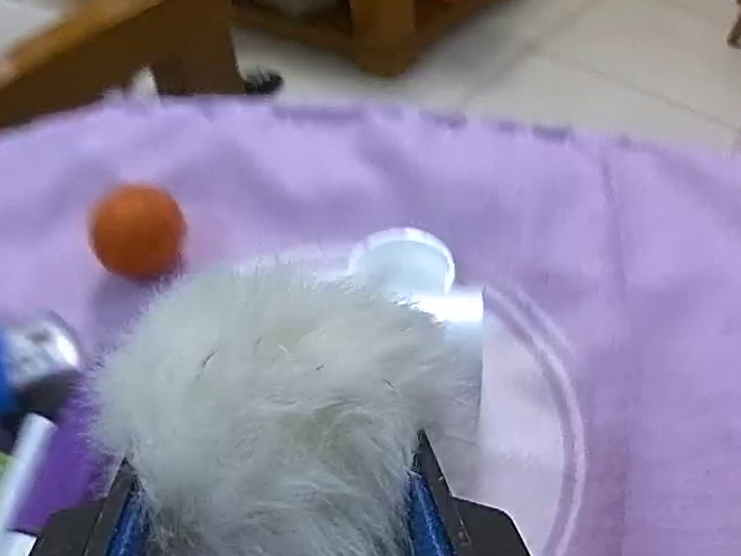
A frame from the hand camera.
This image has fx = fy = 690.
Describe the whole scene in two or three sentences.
A gripper with dark and blue jaws is at a fluffy white object above a table covered with a purple cloth. A round orange object, a clear round plate or lid, a white container and some mixed items at the left edge are also on the table. Wooden furniture and a pale tiled floor can be seen in the background.
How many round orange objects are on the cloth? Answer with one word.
One
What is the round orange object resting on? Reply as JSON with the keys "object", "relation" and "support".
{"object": "round orange object", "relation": "on", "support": "purple cloth"}
Guess how far the white fluffy pompom at column 283, row 425 is from the lens. Tell me briefly.
It's roughly 10.2 centimeters from the lens.
Is the orange ball at column 138, row 232 small enough across to fit a 2 centimeters opening?
Nope.
